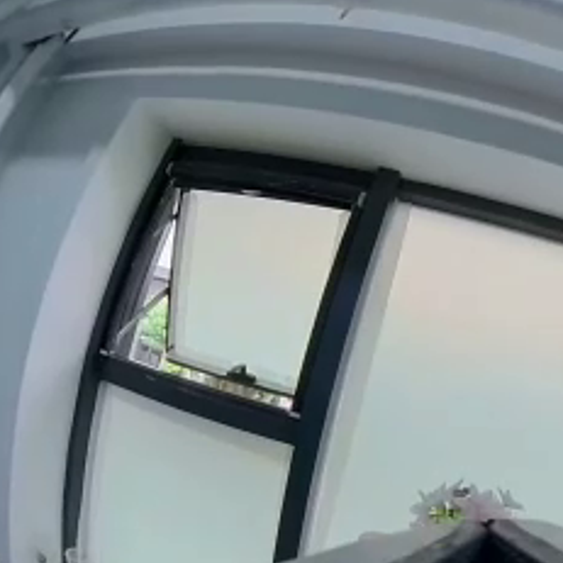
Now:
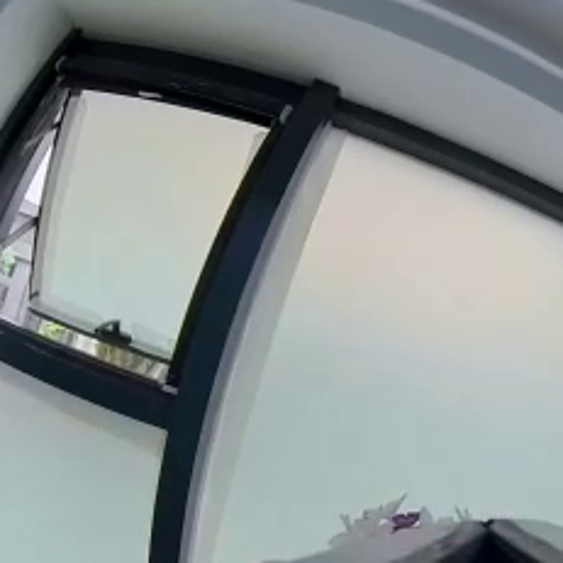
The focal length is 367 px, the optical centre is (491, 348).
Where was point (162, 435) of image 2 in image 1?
[289, 449]
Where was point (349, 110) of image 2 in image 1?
[411, 188]
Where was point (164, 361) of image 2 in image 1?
[285, 394]
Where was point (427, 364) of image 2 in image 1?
[493, 386]
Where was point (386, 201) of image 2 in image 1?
[450, 256]
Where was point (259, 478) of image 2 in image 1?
[363, 480]
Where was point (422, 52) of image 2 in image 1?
[460, 140]
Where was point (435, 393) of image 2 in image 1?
[500, 409]
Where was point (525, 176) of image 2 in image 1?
out of view
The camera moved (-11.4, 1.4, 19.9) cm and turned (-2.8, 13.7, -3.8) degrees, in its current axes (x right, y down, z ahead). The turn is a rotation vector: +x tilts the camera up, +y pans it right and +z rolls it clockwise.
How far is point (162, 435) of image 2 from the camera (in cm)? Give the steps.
Match in image 1: (289, 449)
Lens distortion: too large to triangulate
Depth by eye ≈ 66.1 cm
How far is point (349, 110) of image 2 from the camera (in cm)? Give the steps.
Match in image 1: (411, 188)
Lens distortion: too large to triangulate
Depth by eye ≈ 87.0 cm
